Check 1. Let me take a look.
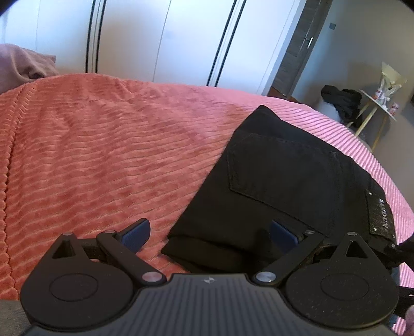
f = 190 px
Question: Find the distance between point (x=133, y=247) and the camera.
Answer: 110 millimeters

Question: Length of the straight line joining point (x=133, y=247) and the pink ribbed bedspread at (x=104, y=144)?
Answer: 167 millimeters

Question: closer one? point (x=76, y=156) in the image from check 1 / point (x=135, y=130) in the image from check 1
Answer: point (x=76, y=156) in the image from check 1

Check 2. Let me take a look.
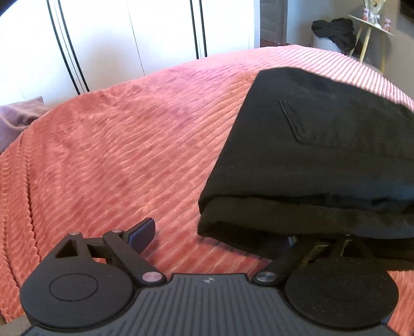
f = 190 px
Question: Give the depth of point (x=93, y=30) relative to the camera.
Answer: 683 millimeters

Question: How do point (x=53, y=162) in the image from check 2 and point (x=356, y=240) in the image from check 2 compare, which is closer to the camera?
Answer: point (x=356, y=240) in the image from check 2

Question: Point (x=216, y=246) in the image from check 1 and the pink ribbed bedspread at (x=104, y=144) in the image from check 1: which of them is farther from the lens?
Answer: the pink ribbed bedspread at (x=104, y=144) in the image from check 1

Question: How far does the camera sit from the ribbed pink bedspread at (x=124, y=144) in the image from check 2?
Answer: 241 millimeters

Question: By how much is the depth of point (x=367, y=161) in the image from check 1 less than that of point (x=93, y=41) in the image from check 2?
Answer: 264 millimeters

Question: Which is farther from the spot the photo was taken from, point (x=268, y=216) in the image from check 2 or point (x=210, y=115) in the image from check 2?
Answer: point (x=210, y=115) in the image from check 2

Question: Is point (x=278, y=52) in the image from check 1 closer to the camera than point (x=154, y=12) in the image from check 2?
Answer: no

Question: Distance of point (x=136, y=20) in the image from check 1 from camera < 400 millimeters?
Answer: no

